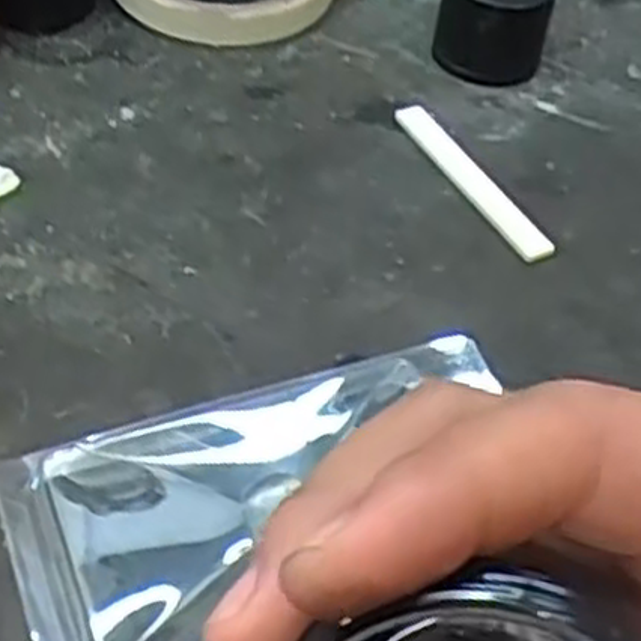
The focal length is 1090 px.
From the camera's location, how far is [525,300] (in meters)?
0.332

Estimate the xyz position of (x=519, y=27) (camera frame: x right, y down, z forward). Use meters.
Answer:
(0.074, -0.108, 0.408)

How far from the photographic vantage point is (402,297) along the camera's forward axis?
0.331m

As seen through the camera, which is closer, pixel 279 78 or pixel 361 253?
pixel 361 253

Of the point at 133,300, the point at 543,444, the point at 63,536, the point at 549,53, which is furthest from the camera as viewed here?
the point at 549,53

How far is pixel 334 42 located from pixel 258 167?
0.082 meters

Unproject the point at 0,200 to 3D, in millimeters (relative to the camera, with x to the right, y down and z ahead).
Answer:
(-102, -38, 348)

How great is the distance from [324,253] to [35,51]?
0.491ft

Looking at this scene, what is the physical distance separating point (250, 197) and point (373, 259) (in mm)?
49

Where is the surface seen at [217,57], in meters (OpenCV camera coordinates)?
(-0.039, -0.098, 0.409)

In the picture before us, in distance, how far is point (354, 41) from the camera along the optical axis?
0.424 m

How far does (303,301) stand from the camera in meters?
0.325

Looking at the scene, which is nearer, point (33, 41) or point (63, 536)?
point (63, 536)

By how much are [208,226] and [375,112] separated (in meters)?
0.084

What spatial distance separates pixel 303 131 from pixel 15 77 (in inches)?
4.20

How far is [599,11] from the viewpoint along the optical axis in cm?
45.3

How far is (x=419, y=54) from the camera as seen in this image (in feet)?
1.388

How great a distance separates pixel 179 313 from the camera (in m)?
0.318

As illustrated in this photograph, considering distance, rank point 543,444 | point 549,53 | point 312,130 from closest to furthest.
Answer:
point 543,444, point 312,130, point 549,53

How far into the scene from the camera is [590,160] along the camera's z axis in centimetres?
38.2

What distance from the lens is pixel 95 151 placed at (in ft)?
1.193

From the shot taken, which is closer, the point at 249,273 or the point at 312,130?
the point at 249,273

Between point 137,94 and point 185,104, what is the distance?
0.060ft
